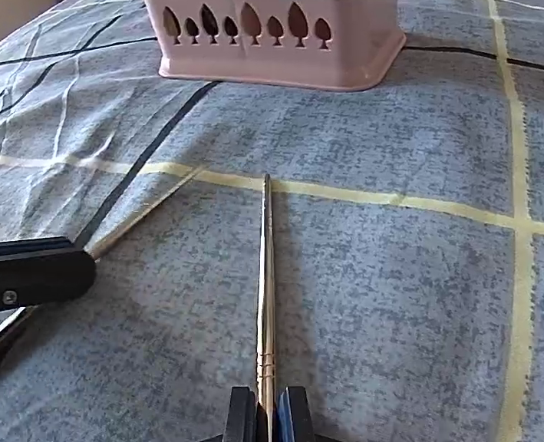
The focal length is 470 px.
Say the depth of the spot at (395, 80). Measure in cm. 24.4 centimeters
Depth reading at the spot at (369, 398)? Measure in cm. 12.0 centimeters
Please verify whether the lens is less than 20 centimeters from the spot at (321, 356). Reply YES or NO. YES
